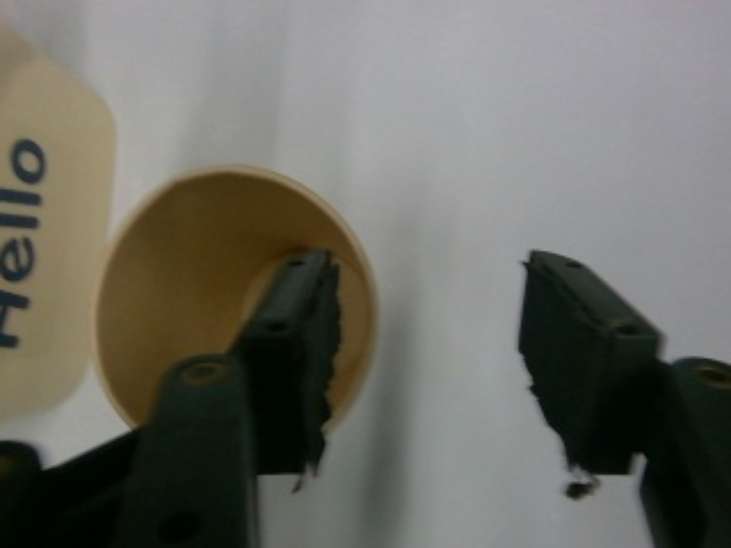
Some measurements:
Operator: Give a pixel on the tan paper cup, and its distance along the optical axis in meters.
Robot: 231,297, 0.19 m
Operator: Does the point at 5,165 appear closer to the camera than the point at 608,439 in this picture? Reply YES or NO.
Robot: NO
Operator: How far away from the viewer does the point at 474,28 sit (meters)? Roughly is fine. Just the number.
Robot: 0.20
